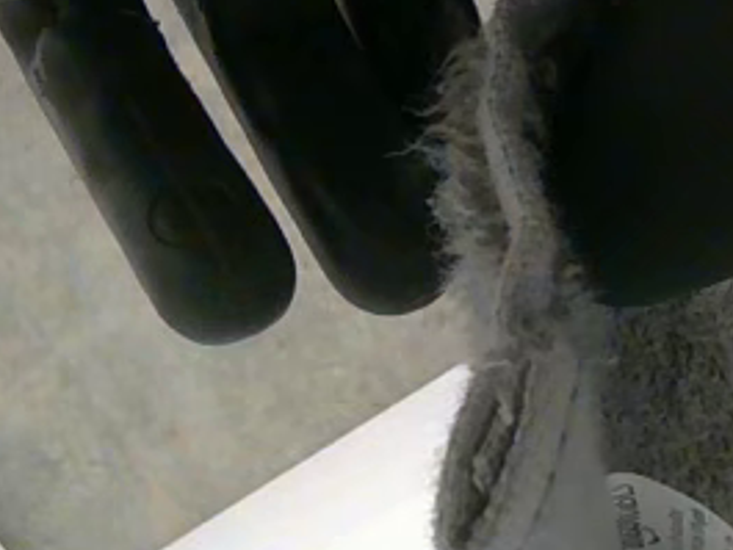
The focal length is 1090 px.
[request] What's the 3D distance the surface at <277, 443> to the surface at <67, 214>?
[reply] 0.180 m
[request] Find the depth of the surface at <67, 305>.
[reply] 0.654 m
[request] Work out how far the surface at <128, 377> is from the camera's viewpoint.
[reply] 0.661 m
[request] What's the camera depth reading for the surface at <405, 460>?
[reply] 0.583 m
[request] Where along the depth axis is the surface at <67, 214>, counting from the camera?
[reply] 0.645 m
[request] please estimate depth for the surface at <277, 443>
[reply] 0.668 m
